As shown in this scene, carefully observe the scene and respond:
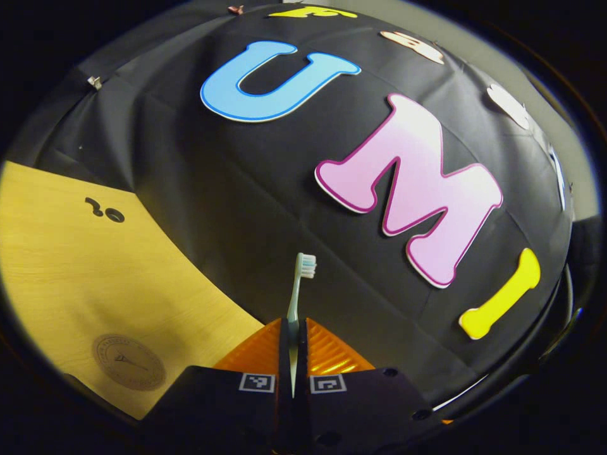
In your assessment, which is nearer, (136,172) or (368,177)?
(368,177)

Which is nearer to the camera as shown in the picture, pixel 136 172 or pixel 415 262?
pixel 415 262

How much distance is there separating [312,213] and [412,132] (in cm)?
27.3

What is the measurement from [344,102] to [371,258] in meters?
0.34

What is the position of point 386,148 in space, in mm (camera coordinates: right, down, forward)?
(151, -162, 320)

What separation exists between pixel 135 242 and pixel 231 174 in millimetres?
259

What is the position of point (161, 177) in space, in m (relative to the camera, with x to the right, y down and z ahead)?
(-0.332, -0.138, 0.378)

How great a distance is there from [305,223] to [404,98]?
14.81 inches

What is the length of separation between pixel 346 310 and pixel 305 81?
53.4cm

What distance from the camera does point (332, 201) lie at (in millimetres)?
341

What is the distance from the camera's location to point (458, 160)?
30.9cm

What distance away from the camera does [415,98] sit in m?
0.31

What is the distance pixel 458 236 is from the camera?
1.045ft

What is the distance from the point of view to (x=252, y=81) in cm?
32.3

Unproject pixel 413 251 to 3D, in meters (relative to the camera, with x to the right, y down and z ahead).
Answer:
(0.201, 0.049, 0.330)

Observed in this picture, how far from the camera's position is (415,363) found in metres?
0.32

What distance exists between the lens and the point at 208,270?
391 millimetres

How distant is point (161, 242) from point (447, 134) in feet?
2.29

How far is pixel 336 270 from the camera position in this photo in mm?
350

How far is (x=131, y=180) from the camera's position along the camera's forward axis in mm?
399
